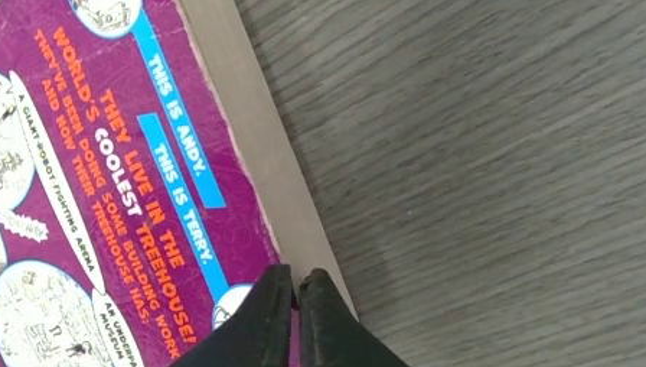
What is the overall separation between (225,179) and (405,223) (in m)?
0.046

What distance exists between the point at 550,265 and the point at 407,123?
0.047 metres

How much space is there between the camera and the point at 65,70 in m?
0.161

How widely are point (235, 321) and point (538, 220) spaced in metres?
0.077

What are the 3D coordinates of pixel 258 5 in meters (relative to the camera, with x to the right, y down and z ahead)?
(-0.017, -0.047, 0.166)

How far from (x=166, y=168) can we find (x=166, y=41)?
0.031 metres

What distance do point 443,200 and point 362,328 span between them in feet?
0.195

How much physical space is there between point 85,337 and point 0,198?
0.048 m

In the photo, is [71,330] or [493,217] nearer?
[493,217]

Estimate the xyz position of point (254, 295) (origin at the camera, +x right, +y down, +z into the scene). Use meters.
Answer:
(-0.013, 0.022, 0.120)

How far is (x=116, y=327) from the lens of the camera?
0.574ft

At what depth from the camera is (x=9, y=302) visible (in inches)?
7.49

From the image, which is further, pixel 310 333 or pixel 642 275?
pixel 642 275

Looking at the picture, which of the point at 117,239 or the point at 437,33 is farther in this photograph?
the point at 117,239

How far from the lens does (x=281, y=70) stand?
166 millimetres

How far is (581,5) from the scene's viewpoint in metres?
0.133

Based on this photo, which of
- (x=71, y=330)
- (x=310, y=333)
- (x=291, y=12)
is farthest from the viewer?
(x=71, y=330)

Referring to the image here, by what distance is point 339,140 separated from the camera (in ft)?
0.533

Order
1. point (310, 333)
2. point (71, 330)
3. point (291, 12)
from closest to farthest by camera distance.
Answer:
point (310, 333) < point (291, 12) < point (71, 330)

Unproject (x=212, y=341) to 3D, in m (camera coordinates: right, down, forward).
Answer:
(-0.017, 0.024, 0.095)

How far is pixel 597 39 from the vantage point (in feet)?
0.437

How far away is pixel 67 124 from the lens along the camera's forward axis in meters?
0.165

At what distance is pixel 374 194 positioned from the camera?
6.32 inches
